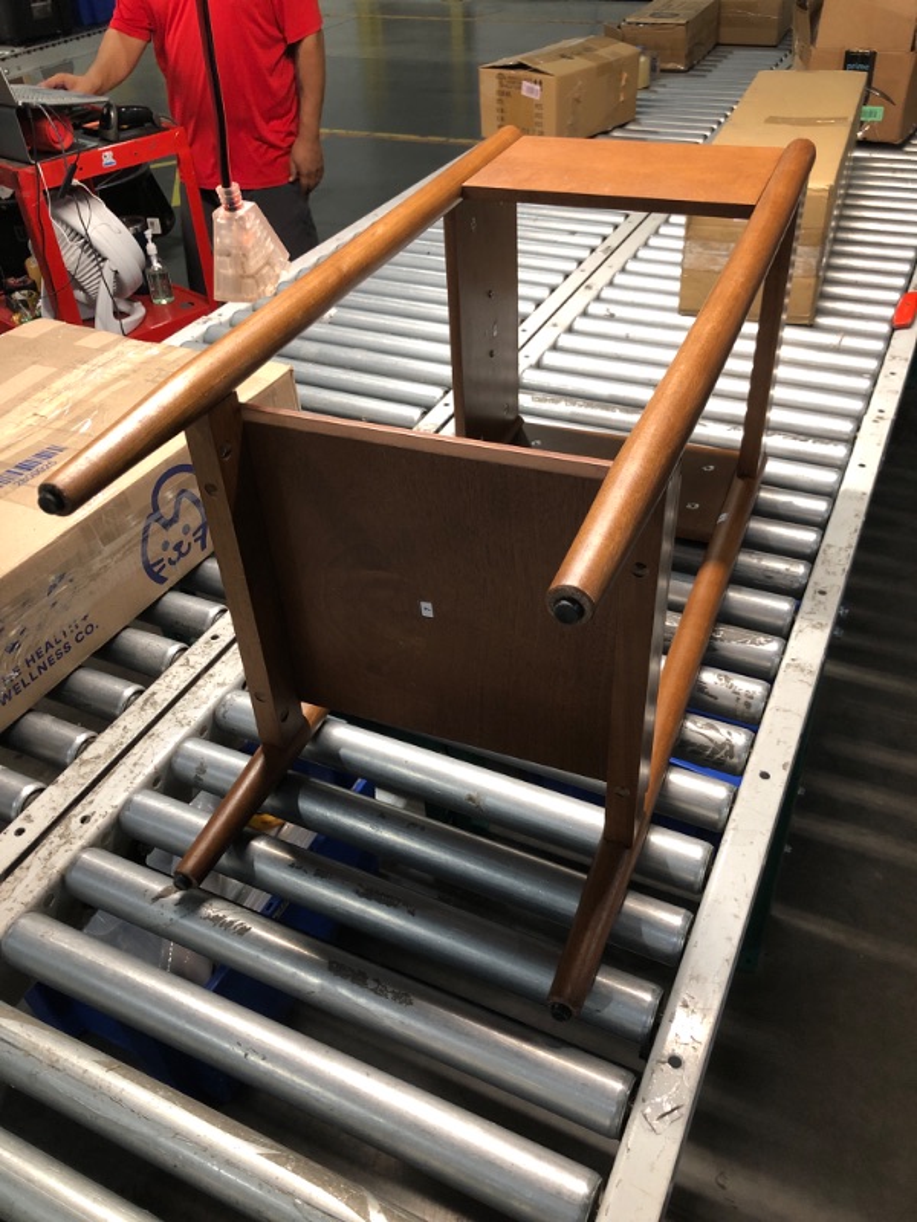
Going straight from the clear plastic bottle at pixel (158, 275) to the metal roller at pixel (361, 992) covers 2.1 meters.
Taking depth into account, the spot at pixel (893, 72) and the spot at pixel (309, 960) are 2.3 meters apart.
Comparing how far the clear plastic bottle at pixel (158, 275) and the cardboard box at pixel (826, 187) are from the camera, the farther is the clear plastic bottle.
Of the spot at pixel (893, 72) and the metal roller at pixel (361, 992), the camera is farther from the spot at pixel (893, 72).
